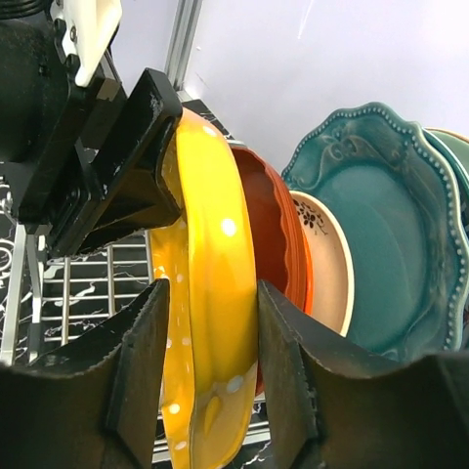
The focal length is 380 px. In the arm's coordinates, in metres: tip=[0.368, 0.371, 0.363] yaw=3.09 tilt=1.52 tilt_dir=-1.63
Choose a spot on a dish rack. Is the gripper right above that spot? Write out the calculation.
Dish rack: at (77, 292)
Where the gripper would land: (210, 288)
Error right in the image ≈ -0.082 m
Error up in the image ≈ 0.167 m
Image right, in the arm's axes = (cos(yaw), sin(yaw)) = (cos(3.09), sin(3.09)) = (-0.999, 0.052)
Image up, in the arm's axes = (-sin(yaw), cos(yaw)) = (-0.052, -0.999)
Move = error right × image right + error up × image up = -0.082 × (-0.999, 0.052) + 0.167 × (-0.052, -0.999) = (0.073, -0.171) m
Goal = tip + move = (0.368, 0.371) + (0.073, -0.171) = (0.441, 0.200) m
Distance to move = √(0.073² + (-0.171)²) = 0.186 m
Lined up (within 0.02 m)? 0.186 ≥ 0.02, so no
